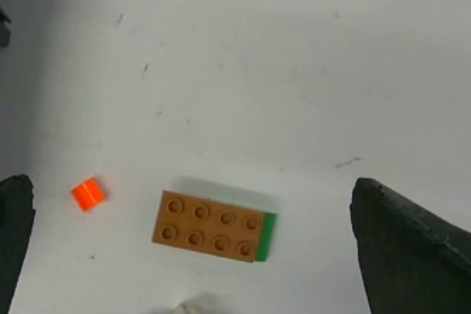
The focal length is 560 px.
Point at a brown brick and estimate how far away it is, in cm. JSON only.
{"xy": [210, 225], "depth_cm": 33.5}
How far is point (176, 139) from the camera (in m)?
0.36
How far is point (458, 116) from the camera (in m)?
0.40
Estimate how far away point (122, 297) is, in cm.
35.1
